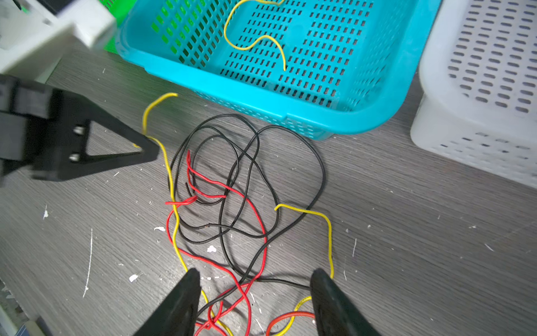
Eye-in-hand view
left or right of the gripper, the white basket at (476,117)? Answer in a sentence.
In this image, the white basket at (476,117) sits on the gripper's right.
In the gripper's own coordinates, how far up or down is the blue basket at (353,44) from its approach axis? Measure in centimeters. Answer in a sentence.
The up/down offset of the blue basket at (353,44) from the tool axis, in the end effector's frame, is 11.3 cm up.
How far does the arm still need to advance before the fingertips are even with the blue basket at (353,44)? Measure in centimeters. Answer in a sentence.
Along where the gripper points, the separation between its tips and the blue basket at (353,44) is 21.7 cm.
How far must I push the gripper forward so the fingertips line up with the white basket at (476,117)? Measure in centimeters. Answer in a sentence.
Projected onto the approach axis, the distance from the fingertips to the white basket at (476,117) comes to 3.9 cm.
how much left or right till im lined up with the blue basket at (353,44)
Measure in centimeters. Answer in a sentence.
The horizontal offset in the image from the tool tip to the blue basket at (353,44) is 11.8 cm right.
